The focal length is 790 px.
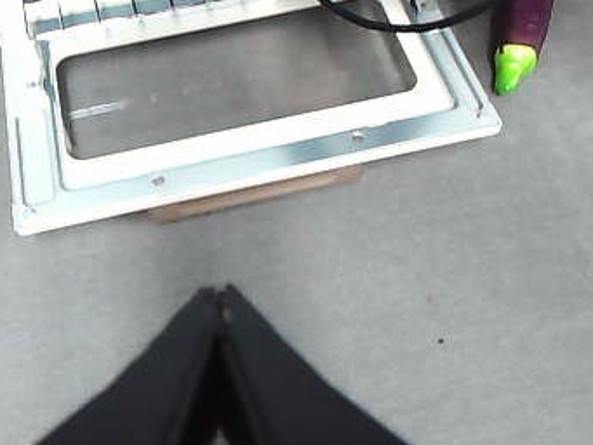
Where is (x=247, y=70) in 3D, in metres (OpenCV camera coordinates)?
(-0.034, -0.107, 0.549)

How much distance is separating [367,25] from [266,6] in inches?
2.90

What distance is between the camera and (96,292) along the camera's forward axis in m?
0.471

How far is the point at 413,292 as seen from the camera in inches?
18.83

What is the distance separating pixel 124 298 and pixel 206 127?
130 mm

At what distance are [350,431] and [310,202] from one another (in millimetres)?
419

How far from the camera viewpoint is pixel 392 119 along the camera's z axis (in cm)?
48.7

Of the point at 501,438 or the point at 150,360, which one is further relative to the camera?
the point at 501,438

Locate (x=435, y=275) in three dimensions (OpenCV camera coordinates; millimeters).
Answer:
(82, 31, 484)

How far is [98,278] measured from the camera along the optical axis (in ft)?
1.561

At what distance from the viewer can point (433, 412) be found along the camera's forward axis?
0.448m

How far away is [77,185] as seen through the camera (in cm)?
45.5

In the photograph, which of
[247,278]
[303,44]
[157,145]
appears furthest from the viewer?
[303,44]

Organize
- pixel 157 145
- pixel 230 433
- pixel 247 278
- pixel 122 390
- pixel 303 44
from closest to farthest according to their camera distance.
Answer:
pixel 122 390 < pixel 230 433 < pixel 247 278 < pixel 157 145 < pixel 303 44

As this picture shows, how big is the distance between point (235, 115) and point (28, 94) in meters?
0.138

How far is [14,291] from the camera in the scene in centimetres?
47.0

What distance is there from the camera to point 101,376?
1.474ft

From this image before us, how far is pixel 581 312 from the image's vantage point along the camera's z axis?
477 millimetres

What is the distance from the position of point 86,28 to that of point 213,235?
169 mm

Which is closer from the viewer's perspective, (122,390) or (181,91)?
(122,390)

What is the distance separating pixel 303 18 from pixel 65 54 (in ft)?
0.579

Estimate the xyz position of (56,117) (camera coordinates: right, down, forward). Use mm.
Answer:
(-150, -66, 480)
